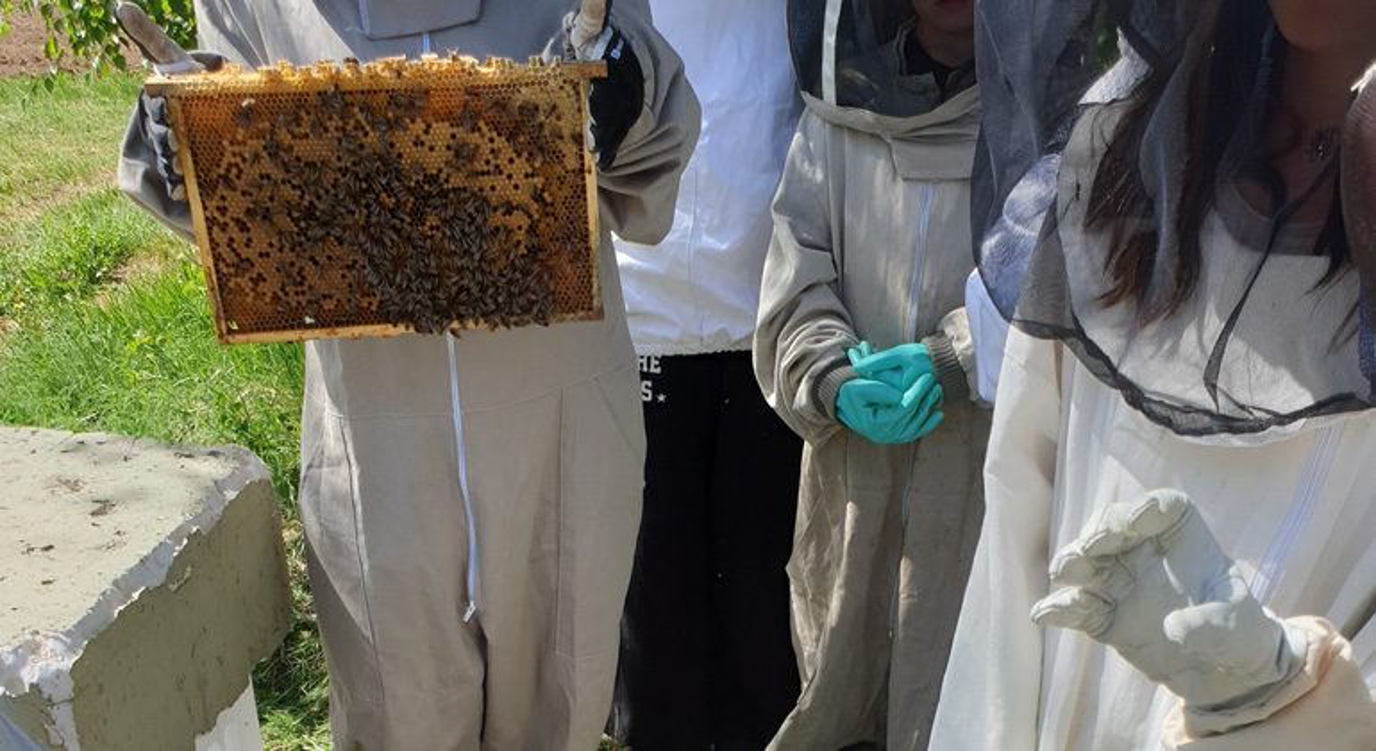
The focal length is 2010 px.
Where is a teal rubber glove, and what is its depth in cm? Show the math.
Location: (889, 410)
Endpoints: (837, 405), (940, 417)
Apparent size = √((940 - 837)² + (417 - 405)²) = 104 px
True size ≈ 12.7 cm
Distance = focal length · true size / apparent size = 2010 · 12.7 / 104 = 245.5 cm
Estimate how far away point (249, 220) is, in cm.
214.5
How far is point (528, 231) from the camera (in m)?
2.174
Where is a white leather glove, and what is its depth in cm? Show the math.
Location: (1171, 605)
Endpoints: (1074, 540), (1285, 683)
Apparent size = √((1285 - 1074)² + (683 - 540)²) = 255 px
True size ≈ 20.9 cm
Distance = focal length · true size / apparent size = 2010 · 20.9 / 255 = 164.7 cm
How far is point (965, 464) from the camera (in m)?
2.532
